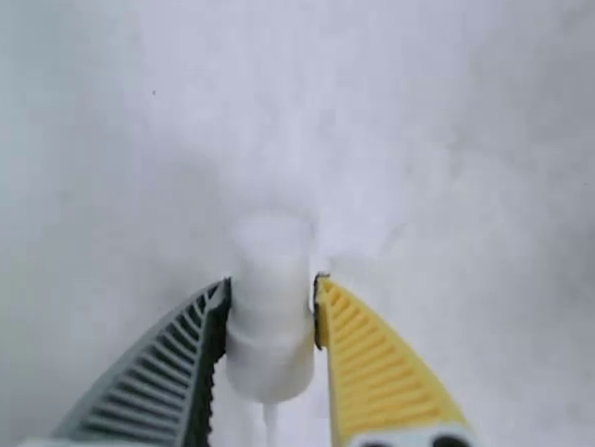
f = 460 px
Input: What is the direct line distance between the spot at pixel (392, 296) and the spot at pixel (60, 413) (cm)?
Output: 12.6 cm
Input: What distance is the spot at pixel (76, 66) from the camera at (cm)?
Output: 17.3 cm
Input: Farther one, the spot at pixel (60, 413) or the spot at pixel (105, 415)?
Output: the spot at pixel (60, 413)
